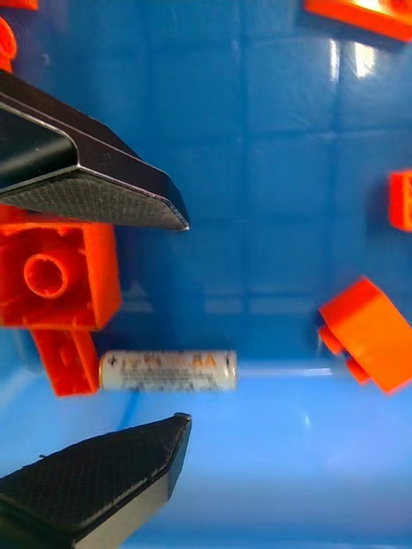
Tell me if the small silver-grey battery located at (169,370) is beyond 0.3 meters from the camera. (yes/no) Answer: no
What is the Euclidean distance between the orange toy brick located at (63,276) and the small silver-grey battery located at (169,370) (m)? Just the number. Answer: 0.05
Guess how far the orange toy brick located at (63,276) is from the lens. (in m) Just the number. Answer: 0.10
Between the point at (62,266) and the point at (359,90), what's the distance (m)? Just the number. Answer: 0.10
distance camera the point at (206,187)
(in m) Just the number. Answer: 0.11
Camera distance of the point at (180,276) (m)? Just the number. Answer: 0.12
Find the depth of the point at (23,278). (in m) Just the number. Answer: 0.11
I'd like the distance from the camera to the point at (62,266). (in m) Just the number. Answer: 0.10
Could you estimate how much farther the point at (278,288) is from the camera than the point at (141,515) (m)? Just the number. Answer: 0.05
